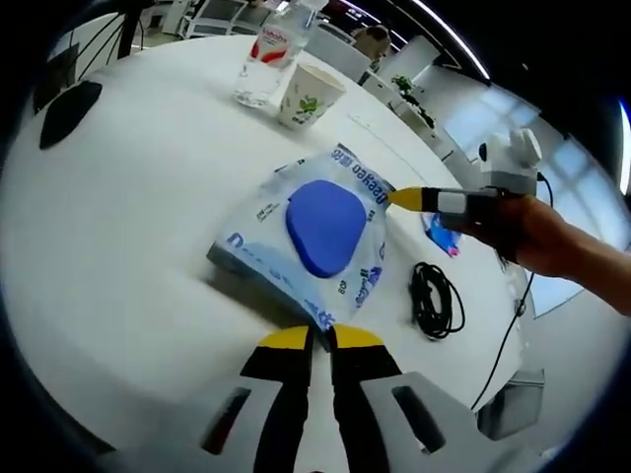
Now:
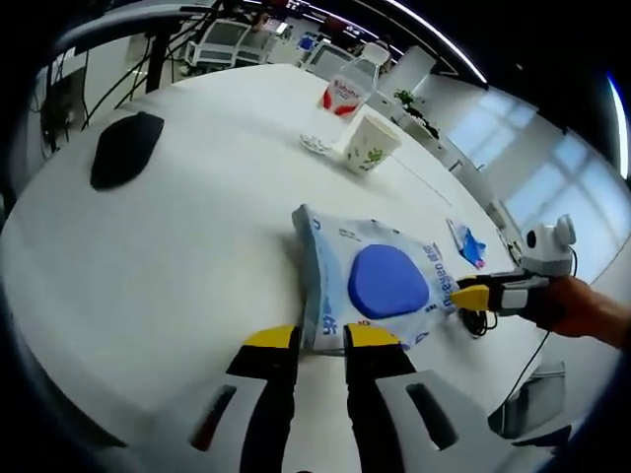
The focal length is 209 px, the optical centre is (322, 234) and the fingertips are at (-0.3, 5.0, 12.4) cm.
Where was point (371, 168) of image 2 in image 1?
[307, 122]
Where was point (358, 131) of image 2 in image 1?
[291, 80]
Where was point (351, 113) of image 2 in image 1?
[280, 60]
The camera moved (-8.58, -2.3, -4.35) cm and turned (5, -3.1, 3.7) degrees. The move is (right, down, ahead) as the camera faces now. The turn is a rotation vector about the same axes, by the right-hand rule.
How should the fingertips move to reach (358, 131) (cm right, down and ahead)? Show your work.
Same point in image 1: (291, 80)
Lens distortion: too large to triangulate
Depth ~ 25.7 cm
Right of the camera ~ 4.9 cm
Down from the camera ~ -14.1 cm
Offset = (right, down, depth) - fingertips = (4.9, -14.1, 25.7) - (-0.3, 5.0, 12.4) = (5.2, -19.1, 13.3) cm
Would closing now pinch that exact spot? no
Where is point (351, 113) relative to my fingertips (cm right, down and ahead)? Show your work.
Same point in image 1: (280, 60)
Lens distortion: too large to triangulate
Depth ~ 23.2 cm
Right of the camera ~ 3.7 cm
Down from the camera ~ -15.4 cm
Offset = (right, down, depth) - fingertips = (3.7, -15.4, 23.2) - (-0.3, 5.0, 12.4) = (4.0, -20.4, 10.8) cm
Would closing now pinch that exact spot? no
